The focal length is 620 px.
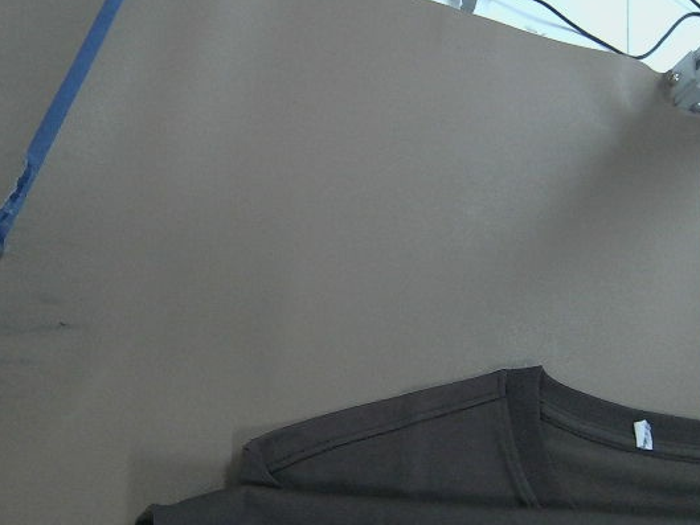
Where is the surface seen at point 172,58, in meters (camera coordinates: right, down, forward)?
(-0.105, -0.120, 0.364)

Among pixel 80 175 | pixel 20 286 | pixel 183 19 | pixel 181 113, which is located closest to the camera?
pixel 20 286

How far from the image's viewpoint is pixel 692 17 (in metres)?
0.648

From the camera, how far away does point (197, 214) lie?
328 millimetres

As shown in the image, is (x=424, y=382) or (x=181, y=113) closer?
(x=424, y=382)

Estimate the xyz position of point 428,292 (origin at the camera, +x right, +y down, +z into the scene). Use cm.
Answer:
(4.3, 1.7, 33.8)

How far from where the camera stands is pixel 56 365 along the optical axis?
28.3cm

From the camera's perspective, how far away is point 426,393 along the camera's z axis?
1.024 feet

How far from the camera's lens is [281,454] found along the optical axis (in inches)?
11.30

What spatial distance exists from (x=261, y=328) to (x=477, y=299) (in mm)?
120

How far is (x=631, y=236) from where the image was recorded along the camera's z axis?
0.383 m

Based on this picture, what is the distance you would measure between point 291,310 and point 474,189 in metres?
0.136

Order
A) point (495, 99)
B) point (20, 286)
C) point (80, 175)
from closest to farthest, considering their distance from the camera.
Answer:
point (20, 286)
point (80, 175)
point (495, 99)

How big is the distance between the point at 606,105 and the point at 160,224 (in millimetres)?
302

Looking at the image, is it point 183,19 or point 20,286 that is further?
point 183,19

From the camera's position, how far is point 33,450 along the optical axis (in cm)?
26.7

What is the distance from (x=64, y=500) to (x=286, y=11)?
0.308 meters

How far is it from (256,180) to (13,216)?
0.124 metres

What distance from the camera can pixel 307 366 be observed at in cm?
30.7

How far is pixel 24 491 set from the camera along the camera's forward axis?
0.850ft

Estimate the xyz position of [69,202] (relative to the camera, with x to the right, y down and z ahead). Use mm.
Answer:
(-145, -31, 315)

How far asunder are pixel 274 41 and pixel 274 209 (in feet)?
0.387

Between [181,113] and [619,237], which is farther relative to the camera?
[619,237]
